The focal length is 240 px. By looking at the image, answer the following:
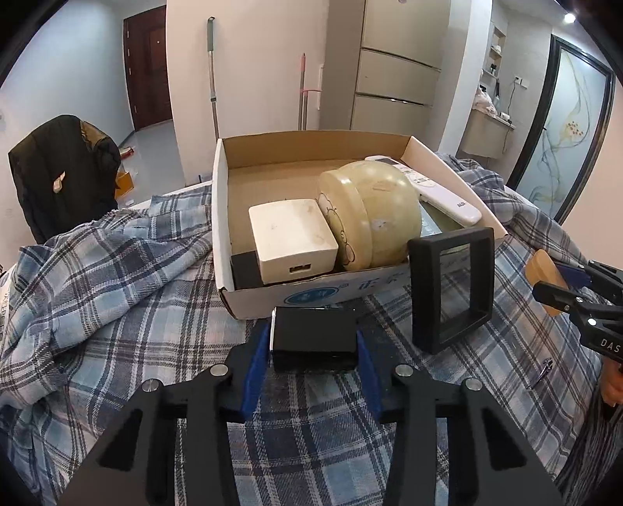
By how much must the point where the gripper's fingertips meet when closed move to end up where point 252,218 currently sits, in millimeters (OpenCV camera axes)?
(-35, -62, 10)

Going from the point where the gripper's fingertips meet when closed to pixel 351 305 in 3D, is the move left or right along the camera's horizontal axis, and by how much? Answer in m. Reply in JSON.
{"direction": "right", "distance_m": 0.026}

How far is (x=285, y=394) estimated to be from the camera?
0.374 ft

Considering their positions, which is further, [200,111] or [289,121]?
[289,121]

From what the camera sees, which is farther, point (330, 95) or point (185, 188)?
point (330, 95)

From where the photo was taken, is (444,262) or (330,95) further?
(330,95)

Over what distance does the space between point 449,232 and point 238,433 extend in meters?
0.161

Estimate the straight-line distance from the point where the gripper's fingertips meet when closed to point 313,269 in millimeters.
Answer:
32

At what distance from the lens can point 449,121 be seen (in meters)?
1.218

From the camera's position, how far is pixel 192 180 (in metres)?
1.452

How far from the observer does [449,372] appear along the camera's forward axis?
0.408 feet

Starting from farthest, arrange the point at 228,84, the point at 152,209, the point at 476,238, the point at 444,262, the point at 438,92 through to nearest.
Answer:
the point at 438,92 > the point at 228,84 > the point at 152,209 > the point at 444,262 > the point at 476,238

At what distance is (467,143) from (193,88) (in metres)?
1.944

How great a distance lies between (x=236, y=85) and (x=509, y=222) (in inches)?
57.43

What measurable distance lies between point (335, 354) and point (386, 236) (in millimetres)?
66

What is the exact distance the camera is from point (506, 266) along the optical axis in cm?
19.3

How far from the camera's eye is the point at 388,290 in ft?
0.528

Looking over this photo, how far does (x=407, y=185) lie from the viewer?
0.128 m

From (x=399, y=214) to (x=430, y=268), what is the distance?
0.110 feet

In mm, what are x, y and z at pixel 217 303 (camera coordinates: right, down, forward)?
(-62, 27, 148)

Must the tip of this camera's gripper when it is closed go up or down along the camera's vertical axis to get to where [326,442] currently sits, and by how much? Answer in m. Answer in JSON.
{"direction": "down", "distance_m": 0.057}

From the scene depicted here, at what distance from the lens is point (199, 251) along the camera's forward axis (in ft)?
0.565

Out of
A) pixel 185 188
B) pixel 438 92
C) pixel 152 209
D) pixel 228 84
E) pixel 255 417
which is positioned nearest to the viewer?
pixel 255 417

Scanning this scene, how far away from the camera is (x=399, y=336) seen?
14.2cm

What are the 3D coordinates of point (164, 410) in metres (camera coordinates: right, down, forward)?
(-0.049, 0.049, 0.057)

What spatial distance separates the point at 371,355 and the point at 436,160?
0.246 meters

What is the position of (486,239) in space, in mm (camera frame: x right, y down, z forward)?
(120, -16, 132)
